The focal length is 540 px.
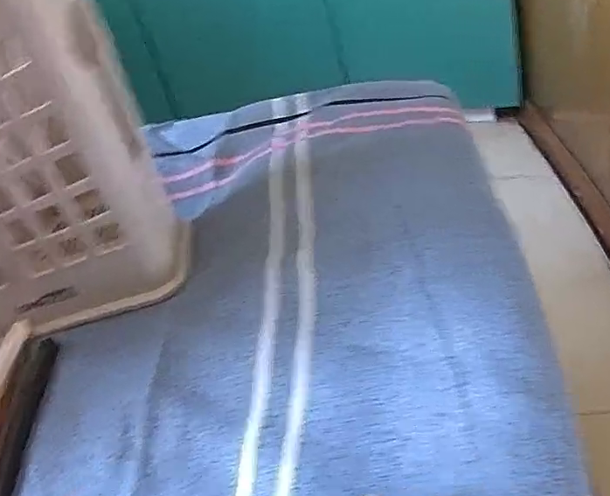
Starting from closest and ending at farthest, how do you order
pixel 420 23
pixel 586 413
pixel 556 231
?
pixel 586 413, pixel 556 231, pixel 420 23

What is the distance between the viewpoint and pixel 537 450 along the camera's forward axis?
125mm

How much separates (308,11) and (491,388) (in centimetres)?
115.9

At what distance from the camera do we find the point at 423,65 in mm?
1218

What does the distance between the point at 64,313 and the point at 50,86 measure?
0.110 m

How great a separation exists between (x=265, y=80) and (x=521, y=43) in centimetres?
62.7

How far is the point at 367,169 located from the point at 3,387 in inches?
7.52

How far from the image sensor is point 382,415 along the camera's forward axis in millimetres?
150

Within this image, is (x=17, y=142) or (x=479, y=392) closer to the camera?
(x=479, y=392)

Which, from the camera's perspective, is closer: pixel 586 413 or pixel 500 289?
pixel 500 289

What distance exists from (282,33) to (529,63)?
1.878 feet

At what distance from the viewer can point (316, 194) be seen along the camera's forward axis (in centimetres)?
24.3

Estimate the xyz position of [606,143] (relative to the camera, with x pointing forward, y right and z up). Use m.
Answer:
(0.838, 0.533, 0.211)

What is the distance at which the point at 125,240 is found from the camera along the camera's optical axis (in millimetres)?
213

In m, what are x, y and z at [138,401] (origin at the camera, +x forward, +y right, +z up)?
(0.181, -0.060, -0.054)

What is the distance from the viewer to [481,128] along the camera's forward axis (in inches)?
50.46

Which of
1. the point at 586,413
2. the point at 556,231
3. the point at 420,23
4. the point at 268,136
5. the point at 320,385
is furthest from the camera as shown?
the point at 420,23

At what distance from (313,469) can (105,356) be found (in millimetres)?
107

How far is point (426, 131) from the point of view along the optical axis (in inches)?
10.44

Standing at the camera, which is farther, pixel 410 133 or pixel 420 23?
pixel 420 23

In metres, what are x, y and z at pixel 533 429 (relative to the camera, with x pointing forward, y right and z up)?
(0.130, 0.063, -0.045)

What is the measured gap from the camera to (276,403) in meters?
0.165

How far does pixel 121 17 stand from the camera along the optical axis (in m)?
1.141
